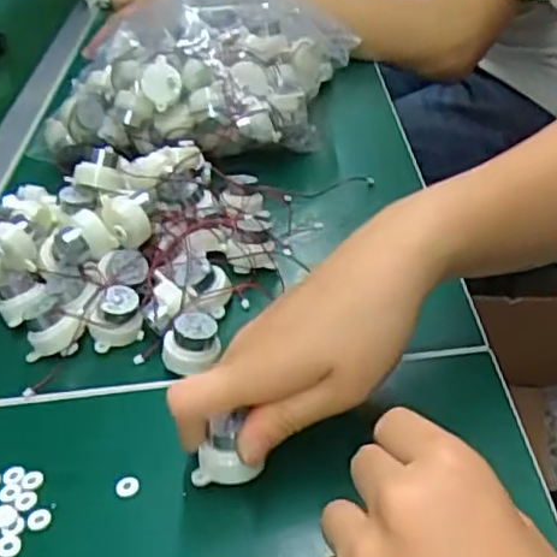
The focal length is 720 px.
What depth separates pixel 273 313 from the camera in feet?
1.132

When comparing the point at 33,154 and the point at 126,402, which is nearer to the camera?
the point at 126,402

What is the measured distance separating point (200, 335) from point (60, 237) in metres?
0.118

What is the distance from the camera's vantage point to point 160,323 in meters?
0.428

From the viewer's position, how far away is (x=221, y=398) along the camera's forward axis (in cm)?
32.3

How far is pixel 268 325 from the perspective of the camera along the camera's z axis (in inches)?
13.38

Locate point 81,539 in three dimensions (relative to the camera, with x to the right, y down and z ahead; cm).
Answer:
(-9.2, 12.1, 33.4)

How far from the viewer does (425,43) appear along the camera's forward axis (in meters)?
0.749

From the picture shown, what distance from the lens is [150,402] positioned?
1.324ft

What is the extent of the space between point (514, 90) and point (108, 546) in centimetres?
80.2

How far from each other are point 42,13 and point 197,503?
0.949 metres

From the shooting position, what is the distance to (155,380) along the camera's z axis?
0.412 m

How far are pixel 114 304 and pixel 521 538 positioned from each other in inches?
10.61

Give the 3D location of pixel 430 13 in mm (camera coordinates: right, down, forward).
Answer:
(154, -269, 742)

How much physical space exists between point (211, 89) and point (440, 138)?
0.481 meters

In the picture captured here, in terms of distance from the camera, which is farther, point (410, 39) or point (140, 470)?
point (410, 39)

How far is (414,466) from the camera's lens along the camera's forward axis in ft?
0.837

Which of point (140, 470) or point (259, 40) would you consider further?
point (259, 40)

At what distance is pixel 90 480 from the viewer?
363 millimetres

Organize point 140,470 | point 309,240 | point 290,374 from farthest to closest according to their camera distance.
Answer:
point 309,240 → point 140,470 → point 290,374

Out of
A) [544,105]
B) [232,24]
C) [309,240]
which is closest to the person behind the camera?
[309,240]

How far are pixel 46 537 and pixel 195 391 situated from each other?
0.101 m

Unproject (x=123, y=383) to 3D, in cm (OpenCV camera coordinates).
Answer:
(-8.9, 6.0, 41.4)
